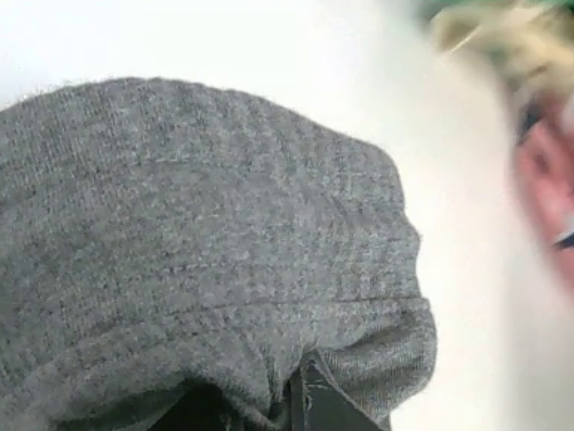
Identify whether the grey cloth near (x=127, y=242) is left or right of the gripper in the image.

Left

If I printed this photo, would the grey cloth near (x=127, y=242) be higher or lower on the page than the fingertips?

Higher

